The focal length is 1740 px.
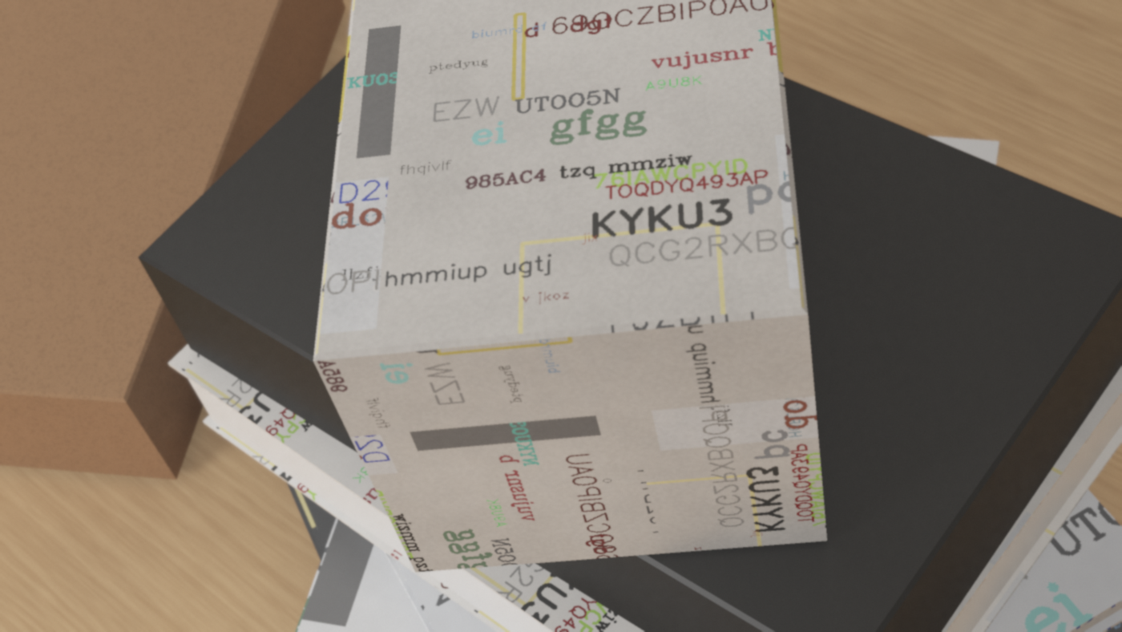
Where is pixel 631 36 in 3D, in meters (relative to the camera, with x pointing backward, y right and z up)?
(-0.288, 0.012, 0.046)

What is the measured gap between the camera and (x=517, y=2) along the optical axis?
0.974 feet

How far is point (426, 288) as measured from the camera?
0.263 metres

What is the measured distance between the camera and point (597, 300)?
0.256 metres

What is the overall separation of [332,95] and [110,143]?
0.467 ft

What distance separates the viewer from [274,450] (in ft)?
1.298

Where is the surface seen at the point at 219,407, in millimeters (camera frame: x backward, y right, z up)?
(-401, -79, -21)

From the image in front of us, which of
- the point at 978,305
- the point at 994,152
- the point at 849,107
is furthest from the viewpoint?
the point at 994,152

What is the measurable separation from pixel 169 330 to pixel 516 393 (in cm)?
22.8

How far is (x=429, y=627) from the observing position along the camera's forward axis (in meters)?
0.376

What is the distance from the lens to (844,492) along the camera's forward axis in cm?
30.8

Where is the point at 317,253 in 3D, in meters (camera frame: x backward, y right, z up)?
(-0.362, -0.051, 0.013)

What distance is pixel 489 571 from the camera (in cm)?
35.1

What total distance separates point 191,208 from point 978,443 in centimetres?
17.4

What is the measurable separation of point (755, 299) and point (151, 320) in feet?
0.830

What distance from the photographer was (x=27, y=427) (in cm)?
47.2

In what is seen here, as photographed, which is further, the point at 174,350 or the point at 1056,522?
the point at 174,350

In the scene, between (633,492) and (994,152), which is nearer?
(633,492)

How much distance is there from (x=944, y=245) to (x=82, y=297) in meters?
0.246

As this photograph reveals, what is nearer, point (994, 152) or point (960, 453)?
point (960, 453)

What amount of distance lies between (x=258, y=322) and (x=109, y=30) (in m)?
0.218

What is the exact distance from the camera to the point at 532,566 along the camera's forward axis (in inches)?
13.79

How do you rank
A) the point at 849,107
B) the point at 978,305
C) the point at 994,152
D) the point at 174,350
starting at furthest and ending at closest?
the point at 174,350
the point at 994,152
the point at 849,107
the point at 978,305
